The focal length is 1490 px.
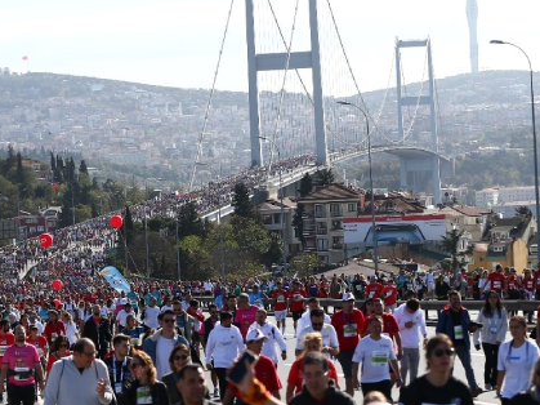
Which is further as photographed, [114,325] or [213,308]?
[114,325]

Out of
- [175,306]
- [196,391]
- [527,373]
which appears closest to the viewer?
[196,391]

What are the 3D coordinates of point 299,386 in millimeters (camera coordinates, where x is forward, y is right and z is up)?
(11945, 237, -1470)

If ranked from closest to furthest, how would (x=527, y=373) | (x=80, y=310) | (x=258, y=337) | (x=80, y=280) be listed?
(x=527, y=373) < (x=258, y=337) < (x=80, y=310) < (x=80, y=280)

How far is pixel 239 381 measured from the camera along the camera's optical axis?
18.3 ft

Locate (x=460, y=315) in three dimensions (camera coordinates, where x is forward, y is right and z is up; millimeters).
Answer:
(17336, 2215, -1310)

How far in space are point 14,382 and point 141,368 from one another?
23.2ft

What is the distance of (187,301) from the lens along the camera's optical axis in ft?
95.7

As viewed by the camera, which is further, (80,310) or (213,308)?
(80,310)

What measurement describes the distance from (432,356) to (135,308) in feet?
99.6

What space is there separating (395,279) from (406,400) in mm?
37864

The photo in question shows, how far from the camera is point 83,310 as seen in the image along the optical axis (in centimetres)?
3234

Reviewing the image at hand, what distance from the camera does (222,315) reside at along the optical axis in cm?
1514

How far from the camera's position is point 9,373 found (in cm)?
1781

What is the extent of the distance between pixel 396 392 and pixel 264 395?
1323 centimetres

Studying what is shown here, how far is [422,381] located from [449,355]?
22cm

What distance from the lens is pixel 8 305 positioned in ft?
154

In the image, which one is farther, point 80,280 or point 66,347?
point 80,280

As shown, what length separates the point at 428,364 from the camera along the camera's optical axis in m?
8.28

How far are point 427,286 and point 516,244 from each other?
31.3 metres

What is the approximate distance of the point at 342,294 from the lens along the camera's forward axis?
3713cm

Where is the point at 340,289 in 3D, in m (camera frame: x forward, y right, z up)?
(39.13, 1.86, -2.28)

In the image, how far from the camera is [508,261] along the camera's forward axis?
79.8 metres
